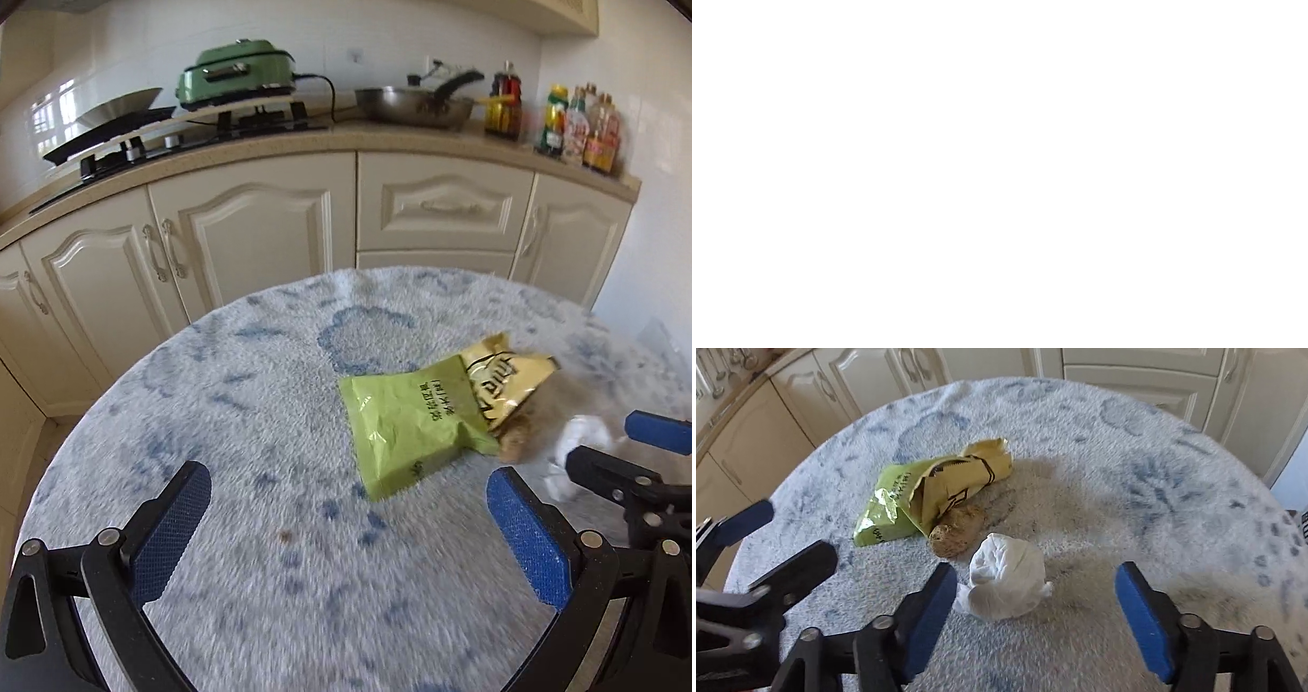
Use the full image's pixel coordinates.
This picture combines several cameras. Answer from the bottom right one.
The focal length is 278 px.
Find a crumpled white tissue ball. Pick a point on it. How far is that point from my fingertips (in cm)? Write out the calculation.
Where the fingertips would meet: at (1036, 570), depth ≈ 12.9 cm
Crumpled white tissue ball: at (1007, 583), depth ≈ 10.9 cm
Forward = object depth − fingertip depth = 10.9 − 12.9 = -2.0 cm
Right of the fingertips ≈ -1.2 cm
Down from the fingertips ≈ 0.0 cm
Total distance = √(forward² + right² + down²) = √((-2.0)² + (-1.2)² + 0.0²) = 2.3 cm
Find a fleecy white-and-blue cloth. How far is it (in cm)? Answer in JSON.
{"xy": [1086, 478], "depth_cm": 16.9}
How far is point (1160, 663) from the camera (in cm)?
6.1
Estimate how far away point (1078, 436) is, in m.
0.193
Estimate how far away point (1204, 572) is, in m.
0.120
